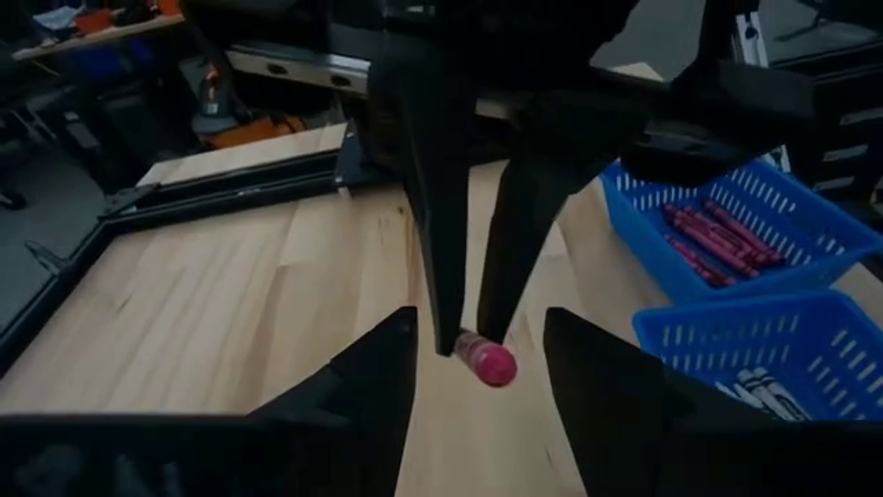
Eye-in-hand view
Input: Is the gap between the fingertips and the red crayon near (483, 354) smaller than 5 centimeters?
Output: yes
